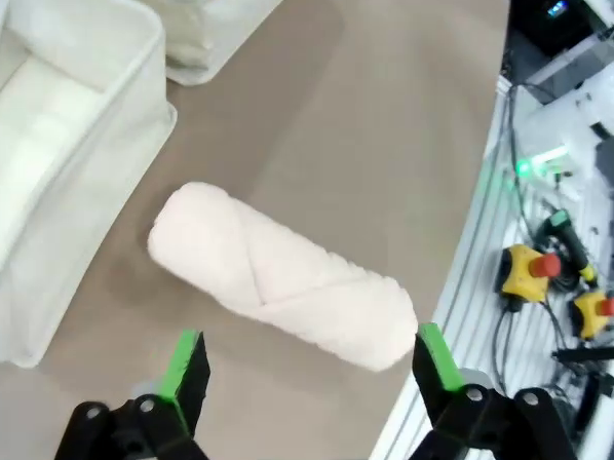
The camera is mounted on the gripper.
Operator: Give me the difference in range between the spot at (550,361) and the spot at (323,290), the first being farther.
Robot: 29.5 cm
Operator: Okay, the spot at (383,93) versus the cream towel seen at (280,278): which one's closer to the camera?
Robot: the cream towel seen at (280,278)
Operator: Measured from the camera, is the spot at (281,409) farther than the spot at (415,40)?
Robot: no
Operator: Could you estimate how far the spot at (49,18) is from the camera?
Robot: 23.3 cm
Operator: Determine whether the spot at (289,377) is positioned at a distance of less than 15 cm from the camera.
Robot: no
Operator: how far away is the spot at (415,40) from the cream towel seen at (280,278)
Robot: 37.0 cm
